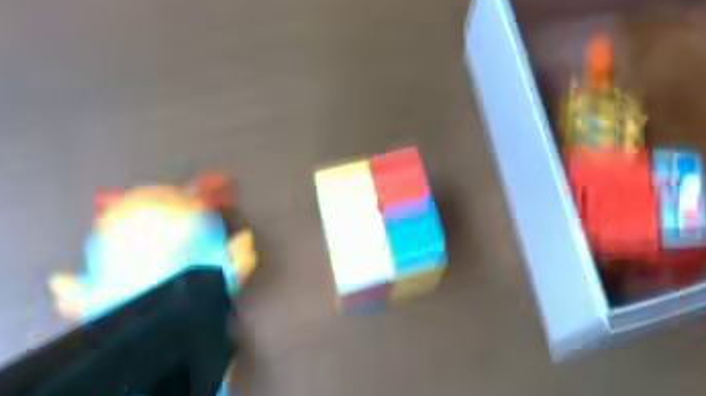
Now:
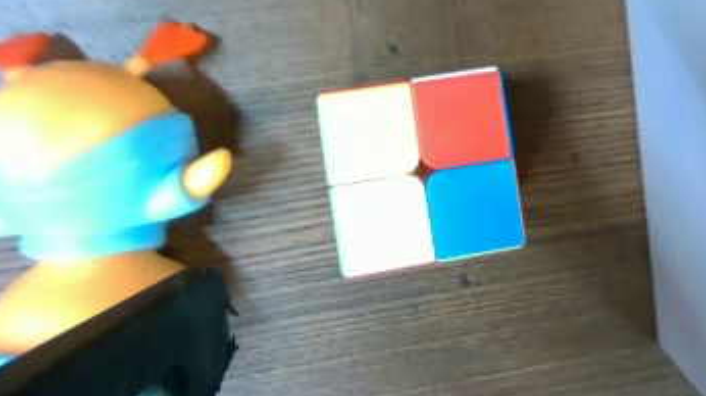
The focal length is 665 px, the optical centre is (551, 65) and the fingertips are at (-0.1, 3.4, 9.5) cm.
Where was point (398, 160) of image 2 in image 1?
[366, 207]
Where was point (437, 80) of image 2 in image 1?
[383, 157]
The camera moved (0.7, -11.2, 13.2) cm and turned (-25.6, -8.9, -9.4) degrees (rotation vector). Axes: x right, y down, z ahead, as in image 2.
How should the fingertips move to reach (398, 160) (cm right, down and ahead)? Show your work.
In image 1: (366, 207)
Lens distortion: small
With the camera's turn undone = (366, 207) rotated by (25.6, 8.9, 9.4) degrees = (477, -118)
Disparity in y = -118 - 160 = -278 px
Pixels from centre = -118 - 65 = -183 px
Depth = (focal length * move down - pixels from centre * move ahead) / disparity = (665 * (-11.2) - (-183) * 13.2) / (-278) = (-7448 - (-2415.6)) / (-278) = -5032.4 / (-278) = 18.1 cm
Right of the camera = (x - centre x) * depth / focal length = (398 - 551) * 18.1 / 665 = -4.2 cm
Down from the camera = (y - centre y) * depth / focal length = (160 - 65) * 18.1 / 665 = 2.6 cm
From the fingertips = (right, down, depth) - fingertips = (-4.2, 2.6, 18.1) - (-0.1, 3.4, 9.5) = (-4.1, -0.8, 8.6) cm
Between the fingers? no
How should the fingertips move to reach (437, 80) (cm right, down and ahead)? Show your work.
In image 1: (383, 157)
Lens distortion: small
With the camera's turn undone = (383, 157) rotated by (25.6, 8.9, 9.4) degrees = (498, -167)
Disparity in y = -167 - 80 = -247 px
Pixels from centre = -167 - 65 = -232 px
Depth = (focal length * move down - pixels from centre * move ahead) / disparity = (665 * (-11.2) - (-232) * 13.2) / (-247) = (-7448 - (-3062.4)) / (-247) = -4385.6 / (-247) = 17.8 cm
Right of the camera = (x - centre x) * depth / focal length = (437 - 551) * 17.8 / 665 = -3.1 cm
Down from the camera = (y - centre y) * depth / focal length = (80 - 65) * 17.8 / 665 = 0.4 cm
From the fingertips = (right, down, depth) - fingertips = (-3.1, 0.4, 17.8) - (-0.1, 3.4, 9.5) = (-3.0, -3.0, 8.3) cm
Between the fingers? no
